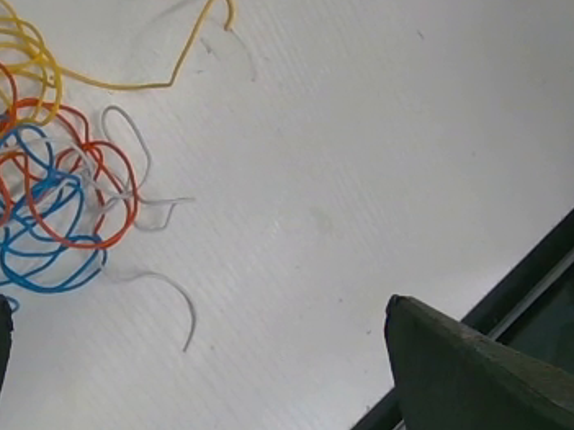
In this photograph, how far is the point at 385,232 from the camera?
39.9cm

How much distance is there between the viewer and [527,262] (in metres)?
0.461

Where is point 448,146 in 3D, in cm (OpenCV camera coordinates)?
(10.0, -4.3, 42.1)

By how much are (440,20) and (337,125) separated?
101 mm

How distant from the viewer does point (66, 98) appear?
0.300 m

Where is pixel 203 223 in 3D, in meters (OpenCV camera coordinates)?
(-0.045, 0.004, 0.338)

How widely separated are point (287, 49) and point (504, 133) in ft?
0.555

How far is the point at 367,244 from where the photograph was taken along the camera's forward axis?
39.2 cm

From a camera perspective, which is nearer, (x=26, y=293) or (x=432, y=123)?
(x=26, y=293)

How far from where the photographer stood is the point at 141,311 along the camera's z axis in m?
0.323

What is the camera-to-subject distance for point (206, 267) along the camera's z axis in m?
0.340

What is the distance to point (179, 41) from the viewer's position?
32.9 cm

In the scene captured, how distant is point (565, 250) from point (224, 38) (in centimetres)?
29.2

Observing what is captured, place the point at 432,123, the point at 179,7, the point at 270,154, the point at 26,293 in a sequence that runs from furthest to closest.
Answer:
the point at 432,123
the point at 270,154
the point at 179,7
the point at 26,293

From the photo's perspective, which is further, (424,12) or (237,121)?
(424,12)

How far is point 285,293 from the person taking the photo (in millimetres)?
365

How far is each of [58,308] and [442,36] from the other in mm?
282
